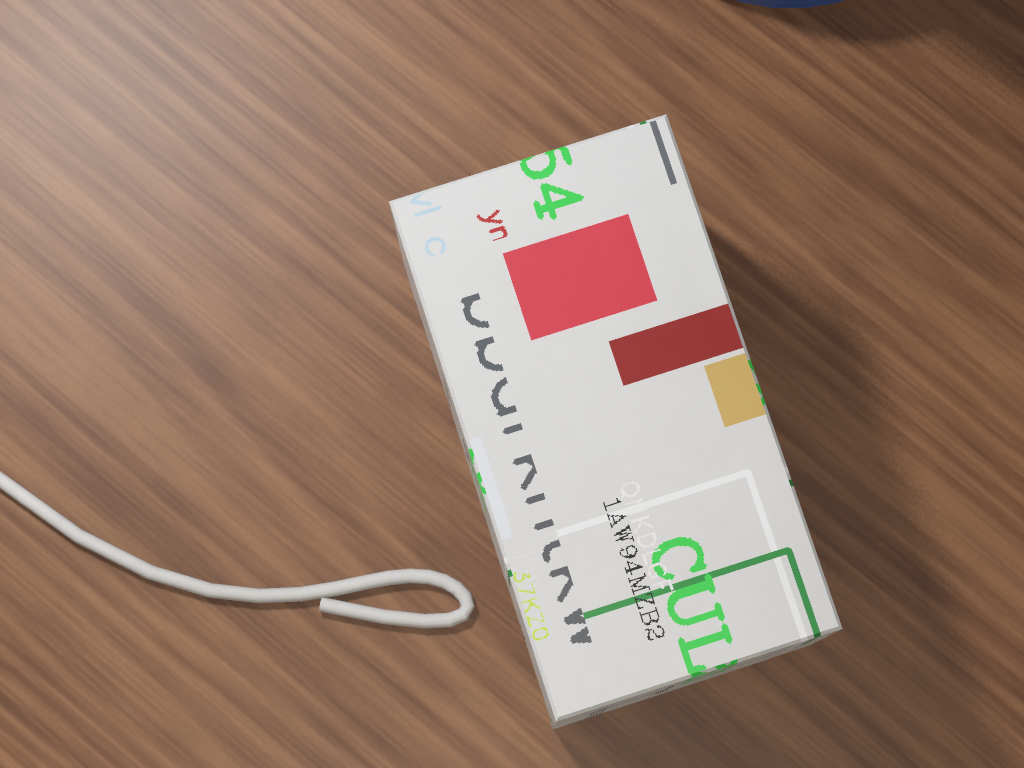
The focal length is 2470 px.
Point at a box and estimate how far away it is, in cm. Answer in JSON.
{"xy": [612, 421], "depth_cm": 56.3}
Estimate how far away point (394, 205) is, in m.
0.572
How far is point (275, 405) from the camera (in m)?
0.641
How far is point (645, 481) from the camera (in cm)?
56.1
